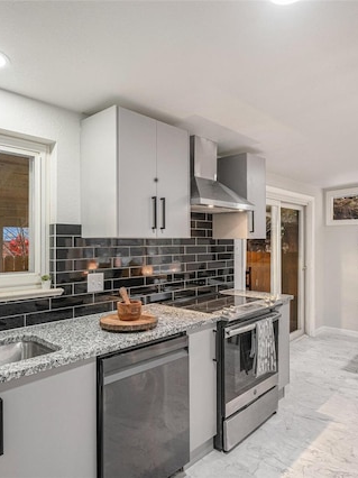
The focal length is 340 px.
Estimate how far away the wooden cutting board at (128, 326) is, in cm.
196.4
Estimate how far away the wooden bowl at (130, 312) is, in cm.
204.1
